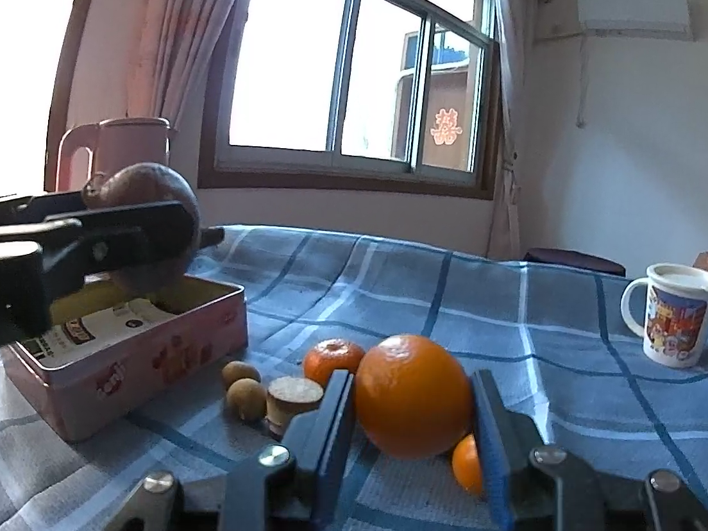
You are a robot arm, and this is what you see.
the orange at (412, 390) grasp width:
3 centimetres
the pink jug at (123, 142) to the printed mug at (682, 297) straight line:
70 centimetres
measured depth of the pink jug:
41 centimetres
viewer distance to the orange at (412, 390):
10 centimetres
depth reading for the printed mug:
33 centimetres
